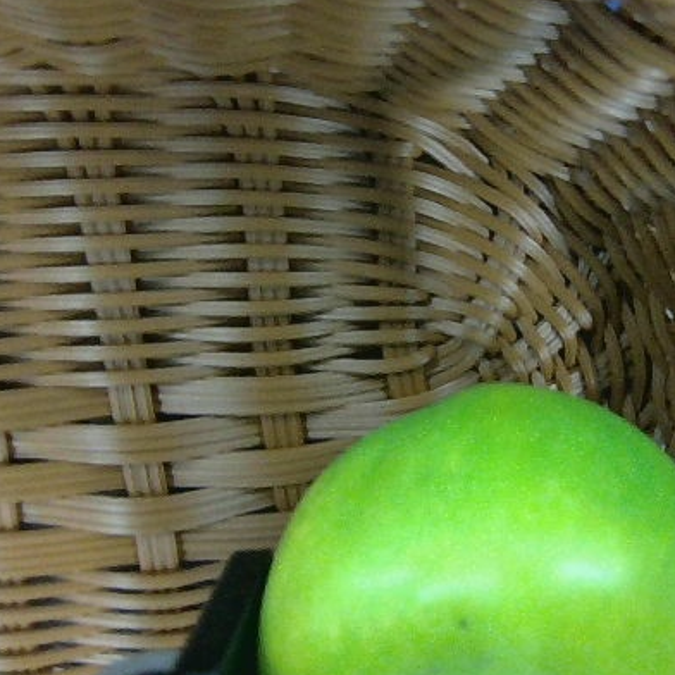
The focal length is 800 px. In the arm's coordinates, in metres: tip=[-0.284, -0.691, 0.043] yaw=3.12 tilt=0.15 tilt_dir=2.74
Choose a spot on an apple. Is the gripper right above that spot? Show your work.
Apple: pixel (508, 541)
Going straight down, the gripper lands at: (467, 499)
Error right in the image: about -0.007 m (measured parallel to the ground, though from here the point appears right of the landing spot)
Error up in the image: about 0.027 m (measured parallel to the ground, though from here the point appears below the landing spot)
Image right, in the arm's axes = (cos(yaw), sin(yaw)) = (cos(3.12), sin(3.12)) = (-1.000, 0.022)
Image up, in the arm's axes = (-sin(yaw), cos(yaw)) = (-0.022, -1.000)
Move = error right * image right + error up * image up = -0.007 * (-1.000, 0.022) + 0.027 * (-0.022, -1.000) = (0.006, -0.027) m
New position = tip + move = (-0.284, -0.691) + (0.006, -0.027) = (-0.278, -0.718) m
Length of the move = sqrt(0.006^2 + (-0.027)^2) = 0.028 m
Lined up (within 0.02 m)? 0.028 >= 0.02, so no
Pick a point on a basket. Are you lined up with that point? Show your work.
Basket: pixel (271, 157)
Going straight down, the gripper lands at: (467, 499)
Error right in the image: about -0.043 m
Error up in the image: about 0.082 m
Image right, in the arm's axes = (cos(yaw), sin(yaw)) = (cos(3.12), sin(3.12)) = (-1.000, 0.022)
Image up, in the arm's axes = (-sin(yaw), cos(yaw)) = (-0.022, -1.000)
Move = error right * image right + error up * image up = -0.043 * (-1.000, 0.022) + 0.082 * (-0.022, -1.000) = (0.041, -0.083) m
New position = tip + move = (-0.284, -0.691) + (0.041, -0.083) = (-0.243, -0.774) m
Length of the move = sqrt(0.041^2 + (-0.083)^2) = 0.093 m
Lined up (within 0.02 m)? 0.093 >= 0.02, so no
